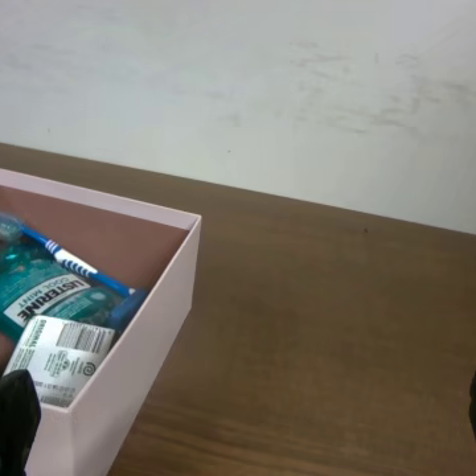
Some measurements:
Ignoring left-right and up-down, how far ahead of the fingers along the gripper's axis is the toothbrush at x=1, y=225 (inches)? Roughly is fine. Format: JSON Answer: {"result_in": 10}
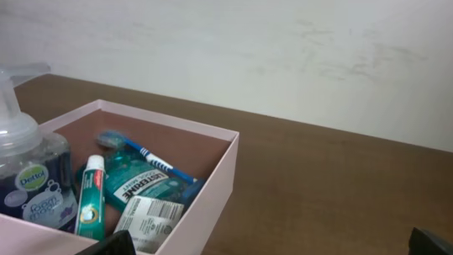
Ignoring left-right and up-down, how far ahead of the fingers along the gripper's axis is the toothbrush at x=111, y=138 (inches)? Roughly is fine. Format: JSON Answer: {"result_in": 10}
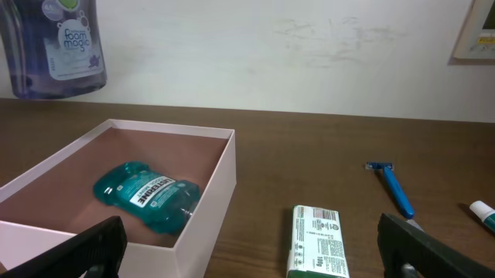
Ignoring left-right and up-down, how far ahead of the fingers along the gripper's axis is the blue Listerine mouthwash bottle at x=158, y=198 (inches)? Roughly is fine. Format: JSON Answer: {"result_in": 7}
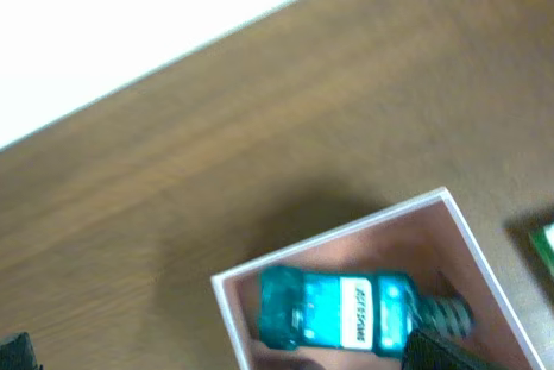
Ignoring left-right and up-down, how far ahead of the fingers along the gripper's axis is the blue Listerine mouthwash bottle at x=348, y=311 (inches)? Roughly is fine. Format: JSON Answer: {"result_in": 8}
